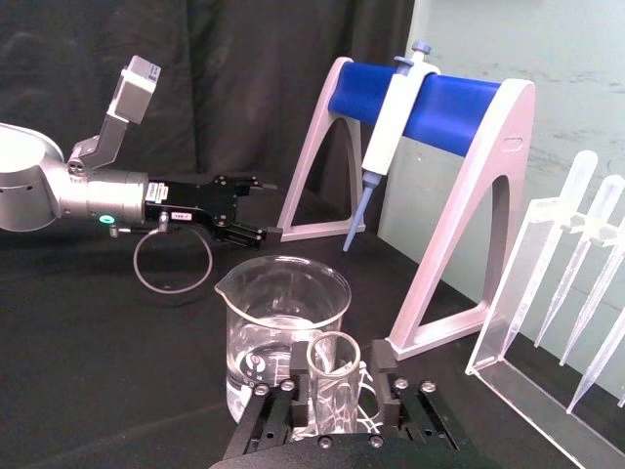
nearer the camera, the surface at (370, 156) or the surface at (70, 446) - the surface at (70, 446)
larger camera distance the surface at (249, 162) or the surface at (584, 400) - the surface at (249, 162)
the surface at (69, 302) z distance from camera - 41.8 cm
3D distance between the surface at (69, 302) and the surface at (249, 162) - 55.3 cm
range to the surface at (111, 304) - 42.2 cm
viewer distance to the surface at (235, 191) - 47.2 cm
